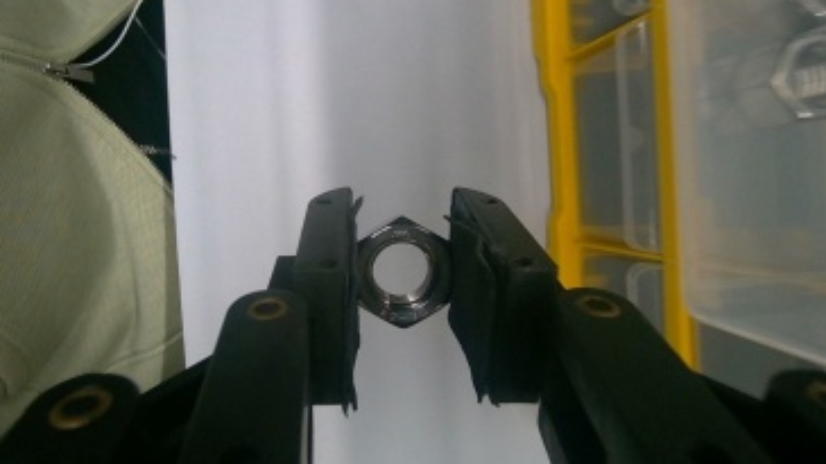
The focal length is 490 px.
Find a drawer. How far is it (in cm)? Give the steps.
Pixel: (614, 73)
Edge pixels: (612, 45), (621, 240)
Size in the image = sqrt((621 - 612)**2 + (240 - 45)**2) = 195 px
Physical size ~ 11.1 cm
Distance from the camera = focal length * physical size / size in the image = 490 * 11.1 / 195 = 27.9 cm
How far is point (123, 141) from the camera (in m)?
0.33
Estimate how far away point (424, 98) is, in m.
0.34
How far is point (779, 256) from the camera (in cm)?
19.0
